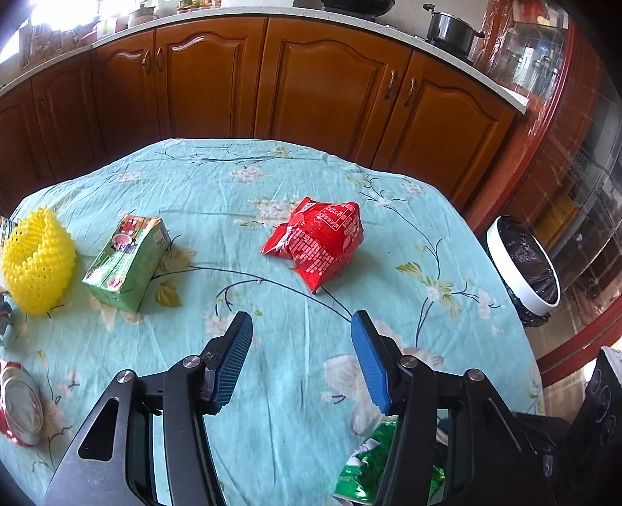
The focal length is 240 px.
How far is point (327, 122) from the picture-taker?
0.739m

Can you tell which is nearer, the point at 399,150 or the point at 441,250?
the point at 441,250

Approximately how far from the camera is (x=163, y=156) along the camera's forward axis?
0.421m

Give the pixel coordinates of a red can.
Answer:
(20,405)

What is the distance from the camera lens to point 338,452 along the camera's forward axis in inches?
4.94

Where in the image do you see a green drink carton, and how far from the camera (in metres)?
[126,257], 0.163 metres

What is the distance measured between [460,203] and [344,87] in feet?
2.190

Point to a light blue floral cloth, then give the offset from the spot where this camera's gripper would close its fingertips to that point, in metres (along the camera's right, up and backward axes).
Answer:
[272,175], offset (-0.036, 0.144, -0.183)

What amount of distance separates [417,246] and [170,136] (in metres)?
1.046

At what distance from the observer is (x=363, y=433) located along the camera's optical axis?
136mm

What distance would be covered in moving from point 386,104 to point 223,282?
76.8 centimetres

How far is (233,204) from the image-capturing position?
261mm

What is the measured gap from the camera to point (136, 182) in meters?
0.266

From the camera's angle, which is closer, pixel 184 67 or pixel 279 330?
pixel 279 330

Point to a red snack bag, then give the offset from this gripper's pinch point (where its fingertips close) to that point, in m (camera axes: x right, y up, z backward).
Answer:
(317, 241), offset (0.015, 0.046, -0.063)

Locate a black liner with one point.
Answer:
(525,265)

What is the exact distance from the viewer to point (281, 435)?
0.427ft

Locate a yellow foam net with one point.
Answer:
(37, 261)

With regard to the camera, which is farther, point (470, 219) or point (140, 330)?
point (470, 219)

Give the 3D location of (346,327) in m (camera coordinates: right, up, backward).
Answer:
(0.039, -0.060, -0.193)

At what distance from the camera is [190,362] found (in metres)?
0.074

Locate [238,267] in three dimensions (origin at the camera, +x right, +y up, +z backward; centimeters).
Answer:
(-5.6, -1.0, -21.3)

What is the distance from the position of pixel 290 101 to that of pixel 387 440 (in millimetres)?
876
